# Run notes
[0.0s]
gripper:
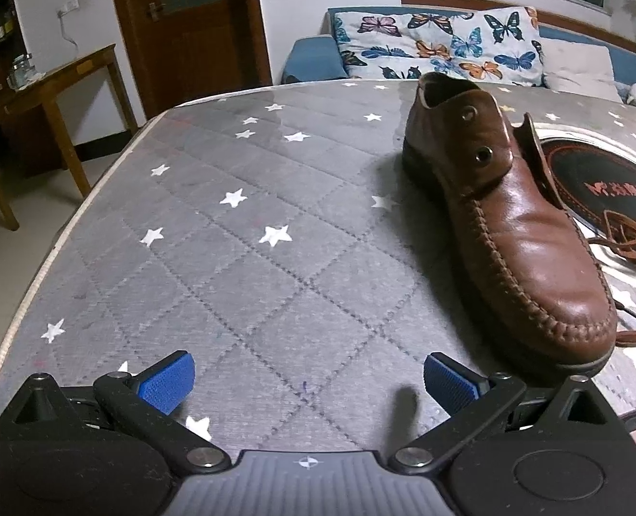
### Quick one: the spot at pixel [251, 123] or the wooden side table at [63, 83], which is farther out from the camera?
The wooden side table at [63, 83]

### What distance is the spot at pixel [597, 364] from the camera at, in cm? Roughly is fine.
13 centimeters

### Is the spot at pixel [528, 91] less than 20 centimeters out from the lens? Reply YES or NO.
NO

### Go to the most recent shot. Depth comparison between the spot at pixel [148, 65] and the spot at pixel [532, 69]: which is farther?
The spot at pixel [148, 65]

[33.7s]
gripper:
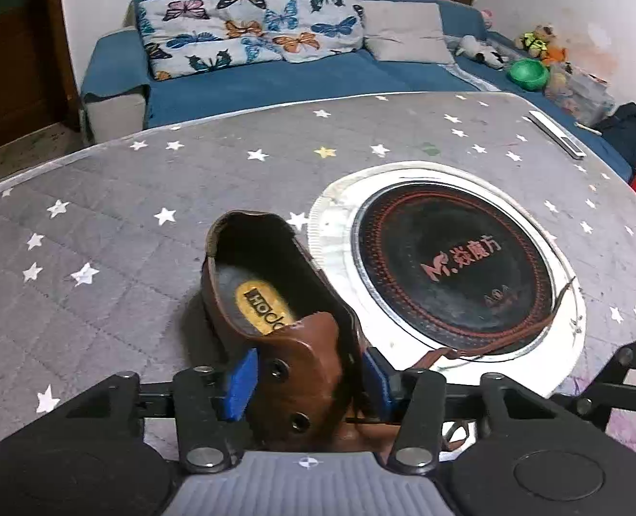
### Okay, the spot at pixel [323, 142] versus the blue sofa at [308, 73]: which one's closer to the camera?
The spot at pixel [323, 142]

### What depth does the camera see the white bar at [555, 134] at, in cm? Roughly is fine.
61 centimeters

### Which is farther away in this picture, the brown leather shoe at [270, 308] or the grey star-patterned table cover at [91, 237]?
The grey star-patterned table cover

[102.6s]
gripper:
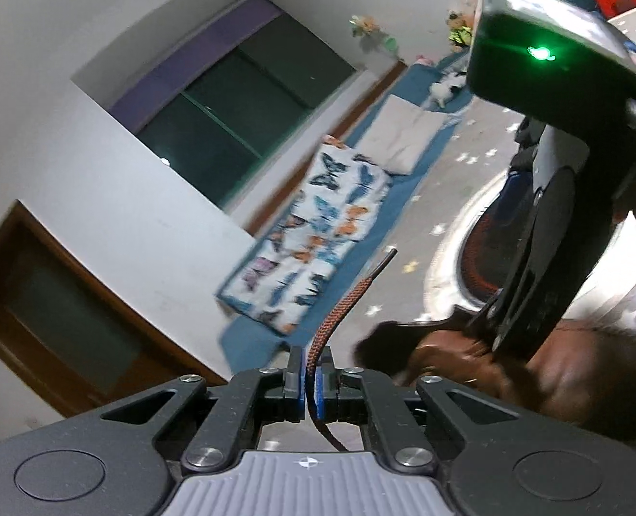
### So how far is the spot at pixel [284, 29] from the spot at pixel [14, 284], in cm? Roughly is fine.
326 centimeters

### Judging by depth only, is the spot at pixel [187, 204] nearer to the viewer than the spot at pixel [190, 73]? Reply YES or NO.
YES

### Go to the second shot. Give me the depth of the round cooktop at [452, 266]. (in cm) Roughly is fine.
34 centimeters

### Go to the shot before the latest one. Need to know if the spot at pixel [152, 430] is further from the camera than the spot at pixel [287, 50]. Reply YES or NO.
NO

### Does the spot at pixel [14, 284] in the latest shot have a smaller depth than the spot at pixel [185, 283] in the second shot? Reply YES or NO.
NO

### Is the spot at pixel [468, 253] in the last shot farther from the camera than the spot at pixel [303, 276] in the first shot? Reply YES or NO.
YES

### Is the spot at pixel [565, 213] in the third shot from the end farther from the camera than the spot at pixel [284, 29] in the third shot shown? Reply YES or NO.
NO

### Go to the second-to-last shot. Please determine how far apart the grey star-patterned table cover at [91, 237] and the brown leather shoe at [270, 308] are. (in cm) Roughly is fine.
21 centimeters

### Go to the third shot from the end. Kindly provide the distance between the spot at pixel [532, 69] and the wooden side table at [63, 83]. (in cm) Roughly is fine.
247 centimeters

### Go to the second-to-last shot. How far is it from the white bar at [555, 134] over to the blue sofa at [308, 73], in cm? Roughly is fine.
114 centimeters

